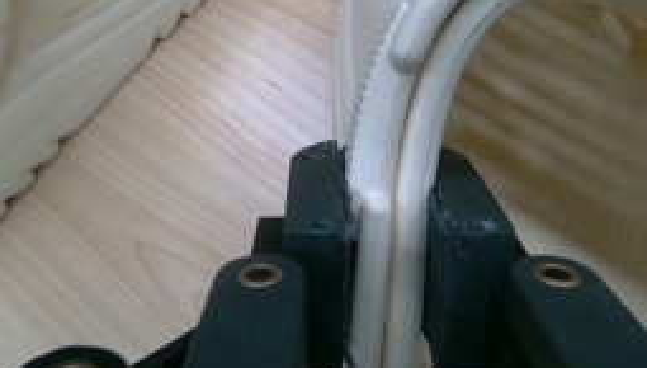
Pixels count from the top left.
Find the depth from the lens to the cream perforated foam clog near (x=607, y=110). 6.8 inches
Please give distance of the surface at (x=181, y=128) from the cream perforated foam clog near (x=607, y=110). 6.1 inches
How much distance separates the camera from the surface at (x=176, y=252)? 7.9 inches
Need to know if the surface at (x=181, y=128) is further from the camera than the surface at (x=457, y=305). yes
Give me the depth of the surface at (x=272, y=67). 8.8 inches
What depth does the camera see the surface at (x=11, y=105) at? 7.8 inches
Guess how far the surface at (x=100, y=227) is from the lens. 8.3 inches
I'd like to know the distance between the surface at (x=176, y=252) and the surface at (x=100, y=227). 1.3 inches
